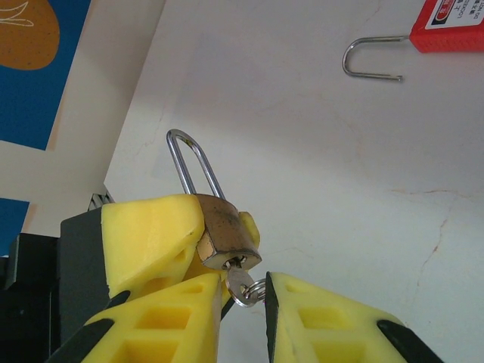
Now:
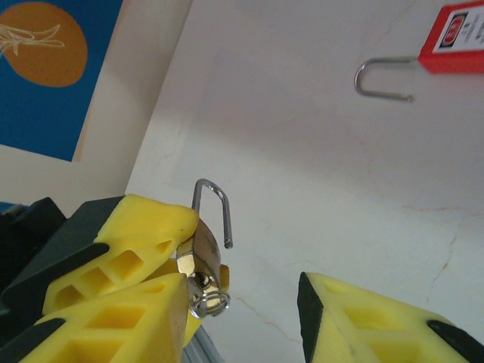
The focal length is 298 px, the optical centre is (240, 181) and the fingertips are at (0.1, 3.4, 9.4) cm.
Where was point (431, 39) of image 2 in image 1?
[423, 16]
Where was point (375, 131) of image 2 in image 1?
[364, 114]
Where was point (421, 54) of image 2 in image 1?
[413, 31]
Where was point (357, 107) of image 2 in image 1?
[344, 88]
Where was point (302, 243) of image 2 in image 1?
[289, 230]
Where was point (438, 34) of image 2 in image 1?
[430, 10]
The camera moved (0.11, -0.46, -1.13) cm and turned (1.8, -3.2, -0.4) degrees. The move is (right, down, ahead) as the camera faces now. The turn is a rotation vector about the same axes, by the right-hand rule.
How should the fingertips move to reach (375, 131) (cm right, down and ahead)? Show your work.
Match in image 1: (364, 114)
Lens distortion: small
Without the rotation = (364, 114) rotated by (-1.8, 3.2, 0.4) degrees = (384, 123)
Parallax in x = 384 − 375 = 9 px, too small to triangulate
Depth ≈ 23.4 cm
Right of the camera = (x − centre x) × depth / focal length = (375 − 240) × 23.4 / 298 = 10.6 cm
Down from the camera = (y − centre y) × depth / focal length = (131 − 181) × 23.4 / 298 = -3.9 cm
From the fingertips = (right, down, depth) − fingertips = (10.6, -3.9, 23.4) − (0.1, 3.4, 9.4) = (10.5, -7.3, 14.0) cm
Would the fingertips close on that exact spot? no
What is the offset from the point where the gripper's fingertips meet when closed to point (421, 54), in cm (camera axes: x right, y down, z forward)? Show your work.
Match in image 1: (413, 31)
Lens distortion: small
Without the rotation = (413, 31) rotated by (-1.8, 3.2, 0.4) degrees = (434, 39)
Parallax in y = 39 − 54 = -15 px
Pixels from centre = 39 − 181 = -142 px
Depth = (focal length × move down − pixels from centre × move ahead) / parallax = (298 × (-0.46) − (-142) × (-1.13)) / (-15) = (-137.08 − 160.46) / (-15) = -297.54 / (-15) = 19.8 cm
Right of the camera ≈ 12.2 cm
Down from the camera ≈ -8.6 cm
From the fingertips = (right, down, depth) − fingertips = (12.2, -8.6, 19.8) − (0.1, 3.4, 9.4) = (12.1, -12.0, 10.4) cm
Would the fingertips close on that exact spot? no
